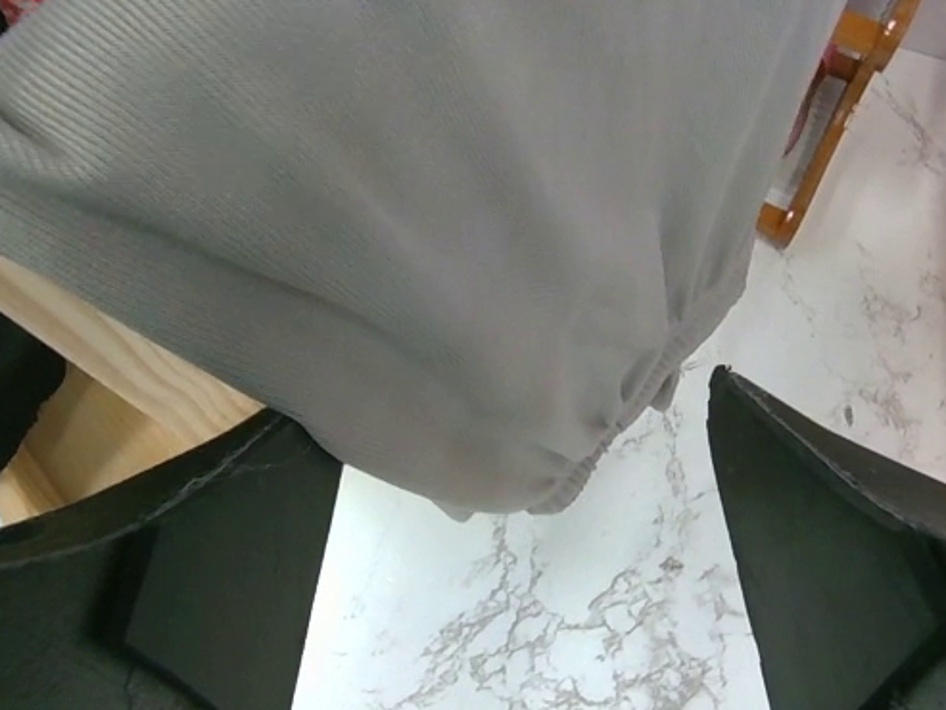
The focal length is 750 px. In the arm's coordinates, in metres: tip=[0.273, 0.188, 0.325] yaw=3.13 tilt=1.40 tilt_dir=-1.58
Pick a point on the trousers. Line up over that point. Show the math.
Trousers: at (446, 152)
Going straight down, the gripper lands at: (532, 610)
Offset right in the picture ≈ -0.012 m
Offset up in the picture ≈ 0.019 m
Picture right, in the arm's axes = (cos(yaw), sin(yaw)) = (cos(3.13), sin(3.13)) = (-1.000, 0.012)
Picture up, in the arm's axes = (-sin(yaw), cos(yaw)) = (-0.012, -1.000)
Move = offset right × picture right + offset up × picture up = -0.012 × (-1.000, 0.012) + 0.019 × (-0.012, -1.000) = (0.012, -0.019) m
Goal = tip + move = (0.273, 0.188) + (0.012, -0.019) = (0.285, 0.169) m
Length of the move = √(0.012² + (-0.019)²) = 0.022 m
Lined up to begin with (within 0.02 m)? 0.022 ≥ 0.02, so no
